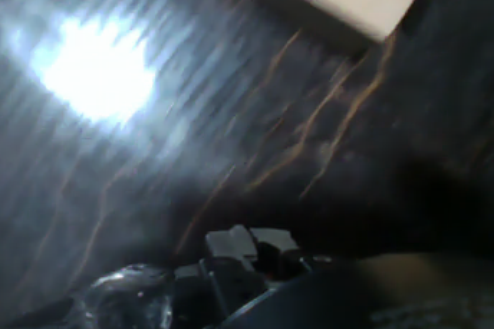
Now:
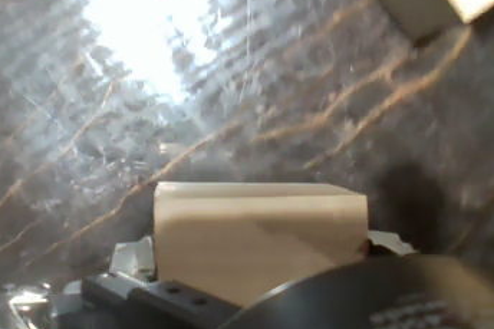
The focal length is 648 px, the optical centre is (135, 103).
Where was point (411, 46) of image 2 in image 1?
[350, 61]
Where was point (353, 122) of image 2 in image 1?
[327, 143]
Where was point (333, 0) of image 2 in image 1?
[268, 46]
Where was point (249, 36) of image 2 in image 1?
[207, 103]
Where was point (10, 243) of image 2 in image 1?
out of view
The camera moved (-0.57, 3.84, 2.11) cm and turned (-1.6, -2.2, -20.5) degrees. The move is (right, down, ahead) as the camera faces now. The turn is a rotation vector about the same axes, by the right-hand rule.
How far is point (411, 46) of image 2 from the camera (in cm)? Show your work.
Match in image 1: (350, 61)
Lens distortion: small
Corrected for the turn = (350, 61) rotated by (1.6, 2.2, 20.5) degrees = (382, 126)
Disparity in y = 126 - 46 = 80 px
Pixels from centre = 126 - 103 = 23 px
Depth = (focal length * move down - pixels from centre * move ahead) / disparity = (648 * 3.84 - 23 * 2.11) / 80 = (2488.32 - 48.53) / 80 = 2439.79 / 80 = 30.5 cm
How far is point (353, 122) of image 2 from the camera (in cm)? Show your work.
Match in image 1: (327, 143)
Lens distortion: small
Corrected for the turn = (327, 143) rotated by (1.6, 2.2, 20.5) degrees = (330, 195)
Disparity in y = 195 - 122 = 73 px
Pixels from centre = 195 - 103 = 92 px
Depth = (focal length * move down - pixels from centre * move ahead) / disparity = (648 * 3.84 - 92 * 2.11) / 73 = (2488.32 - 194.12) / 73 = 2294.2 / 73 = 31.4 cm
